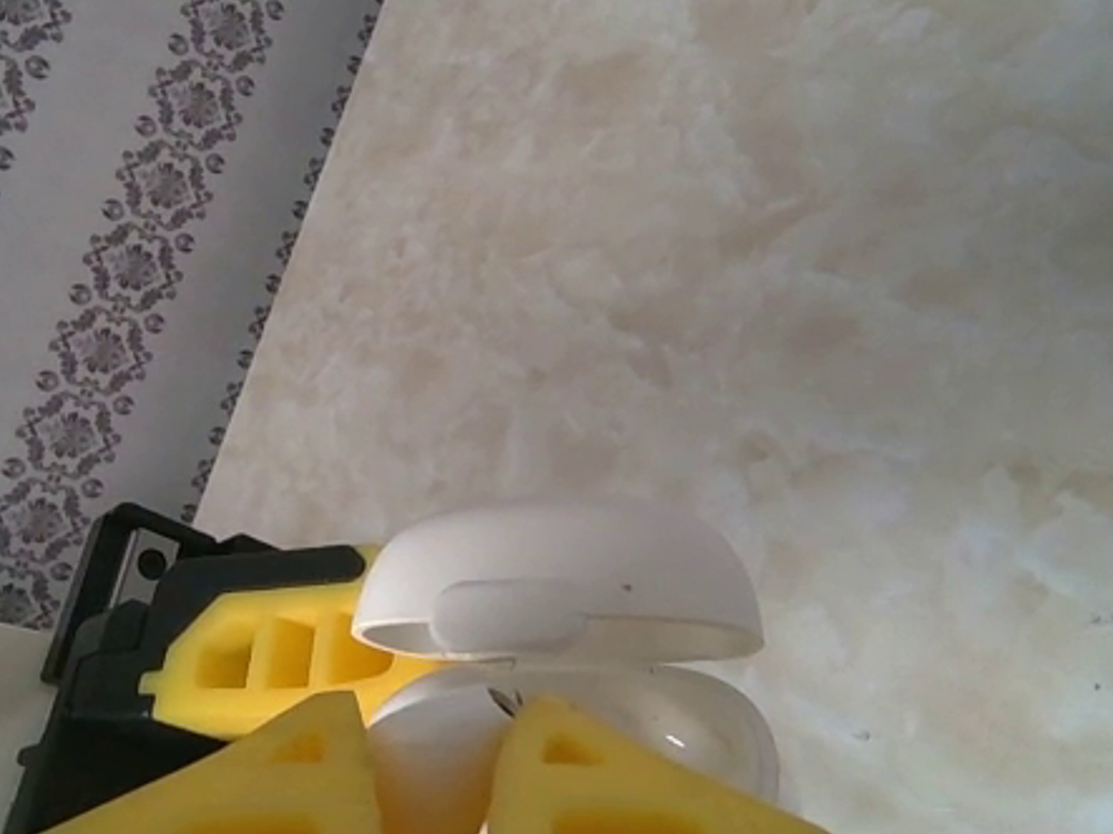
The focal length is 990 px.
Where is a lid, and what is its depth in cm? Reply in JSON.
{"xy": [574, 579], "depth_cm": 9.9}
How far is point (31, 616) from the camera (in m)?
0.66
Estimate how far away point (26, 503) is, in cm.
64.5
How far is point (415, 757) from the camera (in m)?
0.09
